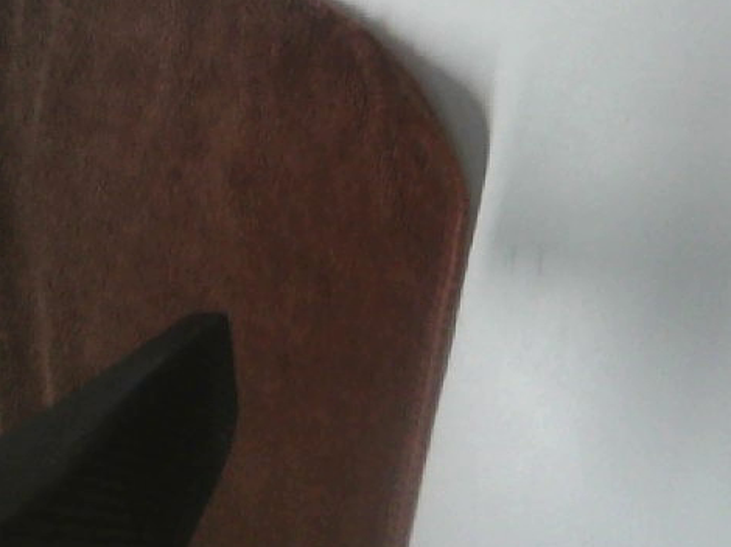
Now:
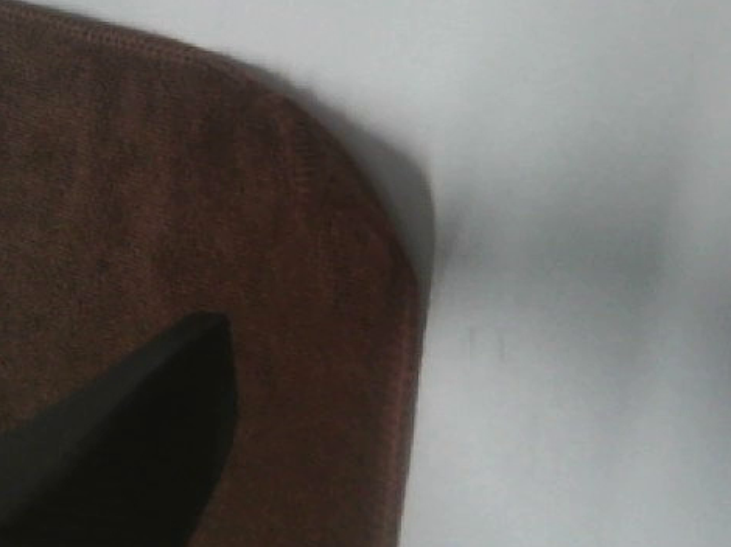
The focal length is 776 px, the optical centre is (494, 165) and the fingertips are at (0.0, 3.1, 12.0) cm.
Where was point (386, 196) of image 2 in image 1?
[445, 124]
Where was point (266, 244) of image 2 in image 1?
[332, 163]
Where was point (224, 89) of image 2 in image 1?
[305, 17]
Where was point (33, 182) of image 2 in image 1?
[114, 96]
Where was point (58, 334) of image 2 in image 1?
[128, 240]
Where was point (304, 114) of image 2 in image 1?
[377, 44]
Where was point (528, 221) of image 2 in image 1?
[574, 150]
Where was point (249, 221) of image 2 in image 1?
[318, 141]
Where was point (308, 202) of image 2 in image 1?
[373, 126]
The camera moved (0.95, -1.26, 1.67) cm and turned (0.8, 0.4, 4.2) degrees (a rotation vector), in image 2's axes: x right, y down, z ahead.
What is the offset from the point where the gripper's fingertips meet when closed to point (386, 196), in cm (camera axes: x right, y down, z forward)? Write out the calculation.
Match in image 1: (445, 124)
Lens distortion: small
Without the rotation = (445, 124) rotated by (-0.8, -0.4, -4.2) degrees = (437, 139)
Disparity in y = 139 − 196 = -57 px
Pixels from centre = 139 − 165 = -26 px
Depth = (focal length × move down − pixels from centre × move ahead) ÷ disparity = (776 × (-1.26) − (-26) × 1.67) ÷ (-57) = (-977.76 − (-43.42)) ÷ (-57) = -934.34 ÷ (-57) = 16.4 cm
Right of the camera = (x − centre x) × depth ÷ focal length = (386 − 494) × 16.4 ÷ 776 = -2.3 cm
Down from the camera = (y − centre y) × depth ÷ focal length = (196 − 165) × 16.4 ÷ 776 = 0.7 cm
From the fingertips = (right, down, depth) − fingertips = (-2.3, 0.7, 16.4) − (0.0, 3.1, 12.0) = (-2.3, -2.4, 4.4) cm
Between the fingers? no
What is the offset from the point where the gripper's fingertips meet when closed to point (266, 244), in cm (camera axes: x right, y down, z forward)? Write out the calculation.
Match in image 1: (332, 163)
Lens distortion: small
Without the rotation = (332, 163) rotated by (-0.8, -0.4, -4.2) degrees = (327, 186)
Disparity in x = 327 − 266 = 61 px
Pixels from centre = 327 − 494 = -167 px
Depth = (focal length × move right − pixels from centre × move ahead) ÷ disparity = (776 × 0.95 − (-167) × 1.67) ÷ 61 = (737.2 − (-278.89)) ÷ 61 = 1016.09 ÷ 61 = 16.7 cm
Right of the camera = (x − centre x) × depth ÷ focal length = (266 − 494) × 16.7 ÷ 776 = -4.9 cm
Down from the camera = (y − centre y) × depth ÷ focal length = (244 − 165) × 16.7 ÷ 776 = 1.7 cm
From the fingertips = (right, down, depth) − fingertips = (-4.9, 1.7, 16.7) − (0.0, 3.1, 12.0) = (-4.9, -1.4, 4.7) cm
Between the fingers? no
